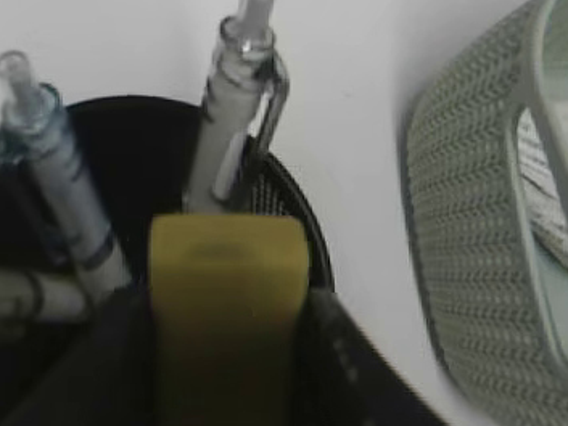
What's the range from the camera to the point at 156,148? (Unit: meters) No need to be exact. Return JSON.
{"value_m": 0.17}
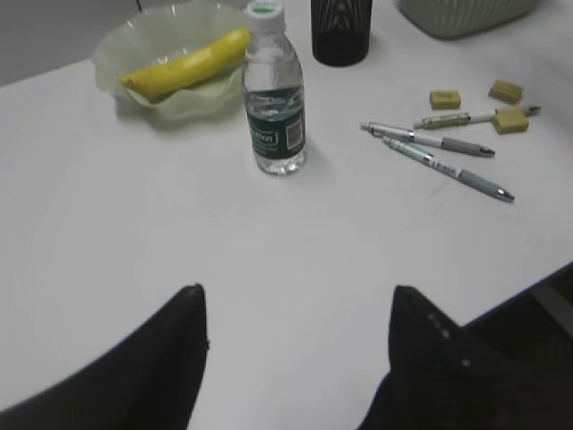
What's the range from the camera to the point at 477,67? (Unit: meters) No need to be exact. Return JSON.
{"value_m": 0.59}
